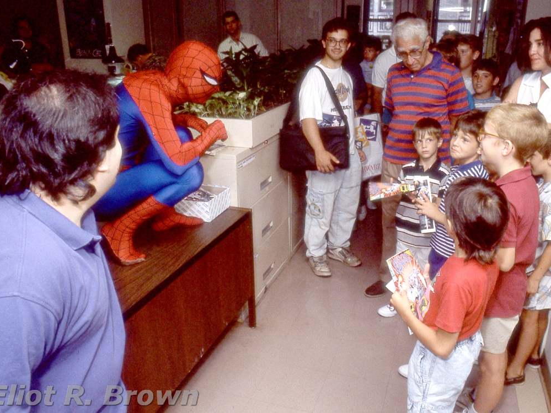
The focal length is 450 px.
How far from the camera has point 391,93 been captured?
8.95 ft

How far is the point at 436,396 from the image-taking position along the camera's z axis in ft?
4.99

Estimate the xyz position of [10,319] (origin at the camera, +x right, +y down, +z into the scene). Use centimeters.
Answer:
(-45, 19, 79)

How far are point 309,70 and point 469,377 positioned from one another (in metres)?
1.94

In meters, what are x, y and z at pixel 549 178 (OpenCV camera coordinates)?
(1.16, -0.12, 1.87)

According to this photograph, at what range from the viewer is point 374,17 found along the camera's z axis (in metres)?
7.44

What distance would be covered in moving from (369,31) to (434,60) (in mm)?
5439

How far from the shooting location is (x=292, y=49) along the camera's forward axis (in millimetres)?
3894

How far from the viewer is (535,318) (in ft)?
6.57

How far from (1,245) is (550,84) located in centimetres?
220

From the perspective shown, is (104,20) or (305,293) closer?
(305,293)

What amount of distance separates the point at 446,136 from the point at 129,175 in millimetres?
1716

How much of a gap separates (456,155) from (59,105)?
65.1 inches

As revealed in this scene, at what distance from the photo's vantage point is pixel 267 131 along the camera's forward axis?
110 inches

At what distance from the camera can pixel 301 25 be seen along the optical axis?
6868 millimetres

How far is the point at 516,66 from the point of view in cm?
387

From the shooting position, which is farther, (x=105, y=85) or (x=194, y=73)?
(x=194, y=73)

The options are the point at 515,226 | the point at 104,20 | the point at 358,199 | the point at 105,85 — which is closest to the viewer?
the point at 105,85

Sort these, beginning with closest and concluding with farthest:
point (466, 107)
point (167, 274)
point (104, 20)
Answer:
point (167, 274) → point (466, 107) → point (104, 20)

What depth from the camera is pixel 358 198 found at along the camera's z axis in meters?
3.17

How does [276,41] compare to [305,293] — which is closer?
[305,293]

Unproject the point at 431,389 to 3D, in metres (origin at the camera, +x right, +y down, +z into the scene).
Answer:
(0.53, 0.62, 1.52)

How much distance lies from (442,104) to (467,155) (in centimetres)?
62
